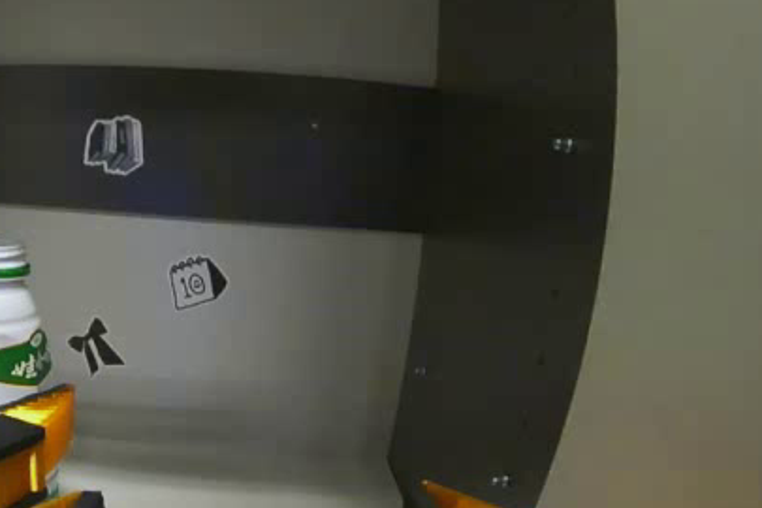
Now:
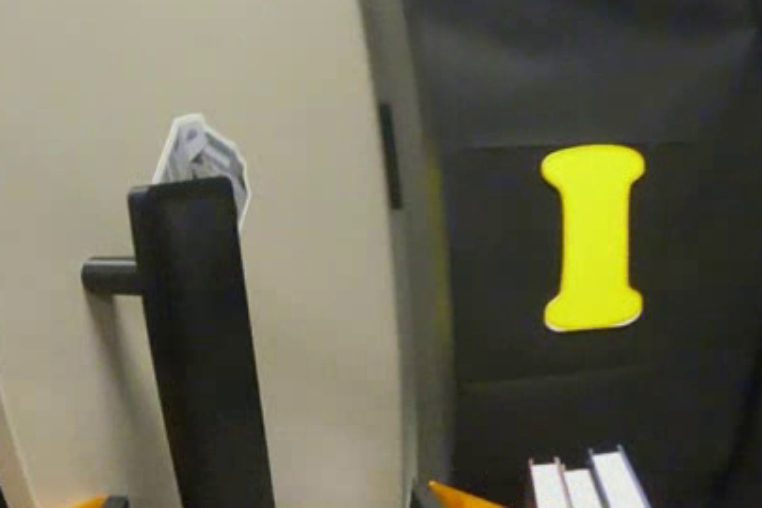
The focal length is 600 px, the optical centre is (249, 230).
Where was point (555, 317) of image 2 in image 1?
hidden
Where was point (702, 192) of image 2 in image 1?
hidden
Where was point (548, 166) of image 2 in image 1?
hidden
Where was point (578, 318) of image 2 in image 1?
hidden
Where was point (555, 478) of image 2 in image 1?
out of view
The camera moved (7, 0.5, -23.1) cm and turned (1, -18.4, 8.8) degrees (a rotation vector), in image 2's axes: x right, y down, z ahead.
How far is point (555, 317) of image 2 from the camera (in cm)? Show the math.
In image 1: hidden, so can't triangulate
Estimated depth ≈ 78.5 cm
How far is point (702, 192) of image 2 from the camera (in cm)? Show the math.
In image 1: hidden, so can't triangulate
Estimated depth ≈ 69.3 cm
